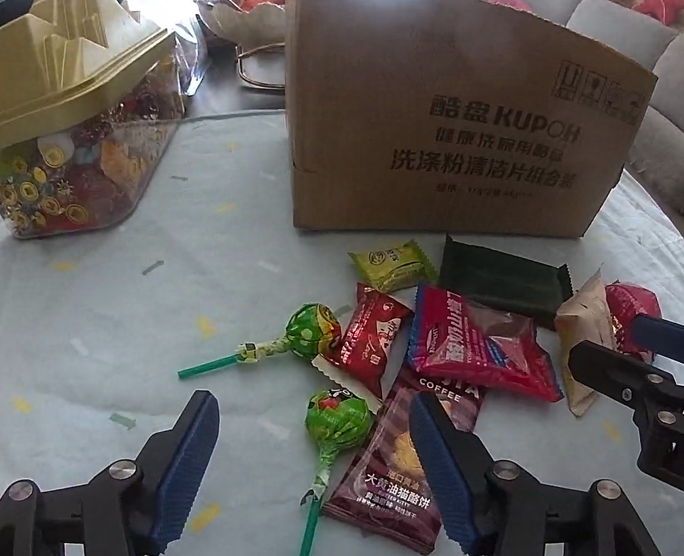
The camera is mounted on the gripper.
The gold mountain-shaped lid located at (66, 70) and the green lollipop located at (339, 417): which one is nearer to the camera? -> green lollipop
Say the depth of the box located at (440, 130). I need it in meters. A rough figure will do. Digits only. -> 0.18
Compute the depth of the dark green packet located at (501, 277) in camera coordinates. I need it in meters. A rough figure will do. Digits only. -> 0.21
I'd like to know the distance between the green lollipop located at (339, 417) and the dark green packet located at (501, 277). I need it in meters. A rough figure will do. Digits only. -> 0.13
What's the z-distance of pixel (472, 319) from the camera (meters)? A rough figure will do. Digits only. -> 0.18
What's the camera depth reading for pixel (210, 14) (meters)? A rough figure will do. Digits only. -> 0.36
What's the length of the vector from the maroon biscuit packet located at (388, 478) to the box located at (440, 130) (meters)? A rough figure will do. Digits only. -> 0.17
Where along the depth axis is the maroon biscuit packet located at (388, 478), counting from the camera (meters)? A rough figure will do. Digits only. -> 0.13
